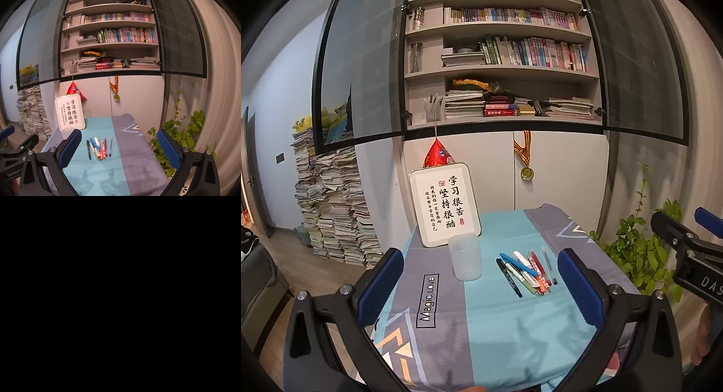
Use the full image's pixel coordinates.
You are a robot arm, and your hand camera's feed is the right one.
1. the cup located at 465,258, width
6.6 cm
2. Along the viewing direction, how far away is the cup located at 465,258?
37.7 cm
